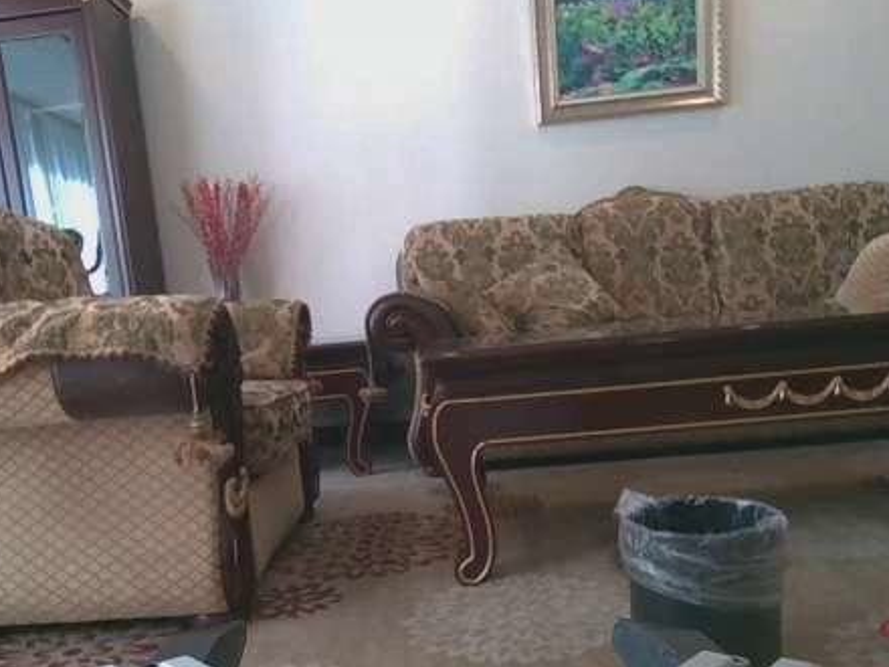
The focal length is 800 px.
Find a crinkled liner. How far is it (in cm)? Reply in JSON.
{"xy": [708, 552], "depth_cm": 107.8}
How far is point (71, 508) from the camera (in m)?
1.536
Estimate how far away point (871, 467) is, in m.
2.404
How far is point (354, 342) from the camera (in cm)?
290.2
